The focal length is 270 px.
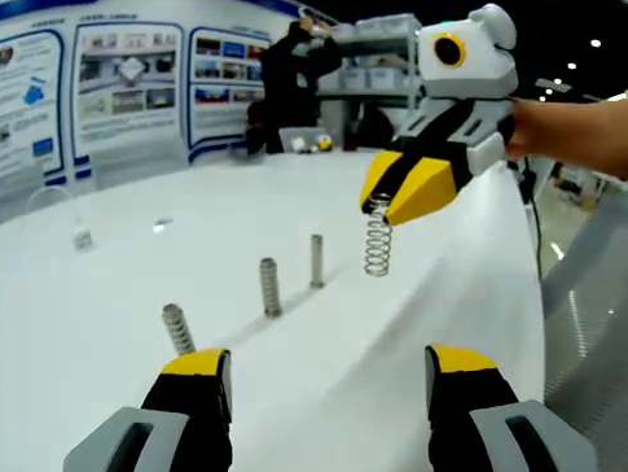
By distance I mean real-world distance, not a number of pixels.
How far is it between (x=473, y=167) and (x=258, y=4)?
10.009ft

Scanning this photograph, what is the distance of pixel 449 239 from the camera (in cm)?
40.8

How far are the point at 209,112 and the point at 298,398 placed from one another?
2472 mm

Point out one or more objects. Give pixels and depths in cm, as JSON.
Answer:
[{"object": "bare pin", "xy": [317, 261], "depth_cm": 28.4}, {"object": "spring", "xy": [378, 240], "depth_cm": 17.0}]

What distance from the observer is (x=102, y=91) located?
133.7 centimetres

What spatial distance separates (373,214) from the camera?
0.162 metres

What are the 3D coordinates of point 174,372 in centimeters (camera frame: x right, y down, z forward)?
(-5.2, 5.1, 8.3)

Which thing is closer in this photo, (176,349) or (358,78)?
(176,349)

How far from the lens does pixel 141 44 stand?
4.616 ft

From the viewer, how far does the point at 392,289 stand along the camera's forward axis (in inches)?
11.35

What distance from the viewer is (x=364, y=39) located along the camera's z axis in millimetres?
2137

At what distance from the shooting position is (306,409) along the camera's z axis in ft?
0.523

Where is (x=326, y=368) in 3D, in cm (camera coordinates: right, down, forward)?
(0.9, 10.2, 19.3)

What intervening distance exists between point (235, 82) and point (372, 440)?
271.3cm

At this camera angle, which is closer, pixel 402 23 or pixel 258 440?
pixel 258 440

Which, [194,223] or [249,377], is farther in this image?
[194,223]

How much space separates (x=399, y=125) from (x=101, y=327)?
2593 millimetres

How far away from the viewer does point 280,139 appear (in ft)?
4.897
